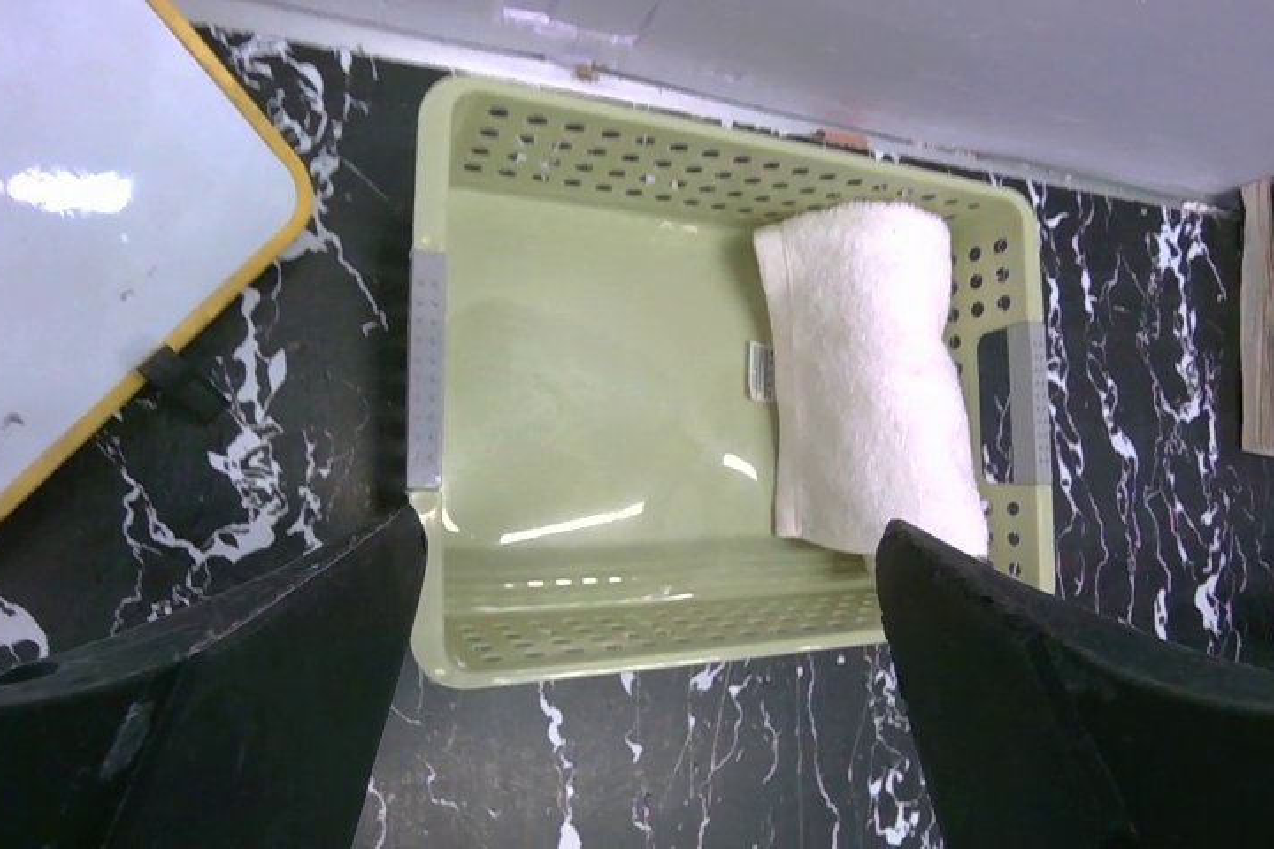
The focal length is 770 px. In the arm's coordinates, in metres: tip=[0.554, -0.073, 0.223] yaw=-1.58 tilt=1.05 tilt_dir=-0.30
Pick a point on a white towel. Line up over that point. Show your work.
White towel: at (853, 260)
Where the gripper would land: (451, 519)
Gap right in the picture ≈ 0.170 m
Gap up in the picture ≈ 0.120 m
Picture right, in the arm's axes = (cos(yaw), sin(yaw)) = (cos(-1.58), sin(-1.58)) = (-0.009, -1.000)
Picture up, in the arm's axes = (-sin(yaw), cos(yaw)) = (1.000, -0.009)
Move = gap right · picture right + gap up · picture up = 0.170 · (-0.009, -1.000) + 0.120 · (1.000, -0.009) = (0.118, -0.171) m
New position = tip + move = (0.554, -0.073) + (0.118, -0.171) = (0.672, -0.244) m
Length of the move = √(0.118² + (-0.171)²) = 0.208 m
Lined up before the move (within 0.02 m)? 0.208 ≥ 0.02, so no
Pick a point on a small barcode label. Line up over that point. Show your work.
Small barcode label: at (759, 352)
Where the gripper would land: (451, 519)
Gap right in the picture ≈ 0.153 m
Gap up in the picture ≈ 0.084 m
Picture right, in the arm's axes = (cos(yaw), sin(yaw)) = (cos(-1.58), sin(-1.58)) = (-0.009, -1.000)
Picture up, in the arm's axes = (-sin(yaw), cos(yaw)) = (1.000, -0.009)
Move = gap right · picture right + gap up · picture up = 0.153 · (-0.009, -1.000) + 0.084 · (1.000, -0.009) = (0.083, -0.154) m
New position = tip + move = (0.554, -0.073) + (0.083, -0.154) = (0.637, -0.227) m
Length of the move = √(0.083² + (-0.154)²) = 0.175 m
Lined up before the move (within 0.02 m)? 0.175 ≥ 0.02, so no
